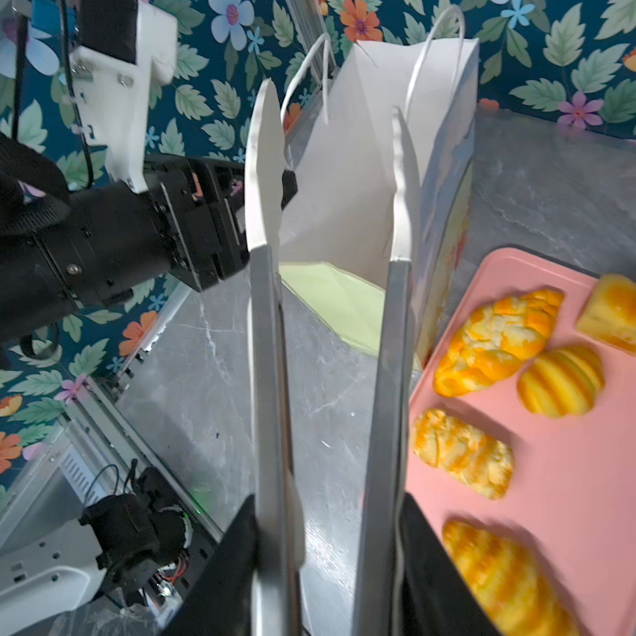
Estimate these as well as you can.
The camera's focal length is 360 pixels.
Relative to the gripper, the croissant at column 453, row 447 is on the right.
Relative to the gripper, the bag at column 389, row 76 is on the right.
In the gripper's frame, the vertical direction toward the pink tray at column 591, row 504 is down.
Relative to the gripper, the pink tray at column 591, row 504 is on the right.
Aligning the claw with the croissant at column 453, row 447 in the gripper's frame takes 14.1 cm to the right and 21.7 cm down.
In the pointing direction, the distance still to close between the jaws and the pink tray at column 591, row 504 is 18.3 cm.
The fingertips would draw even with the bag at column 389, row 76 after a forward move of 32.2 cm.
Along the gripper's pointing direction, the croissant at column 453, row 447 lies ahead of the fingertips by 22.2 cm.
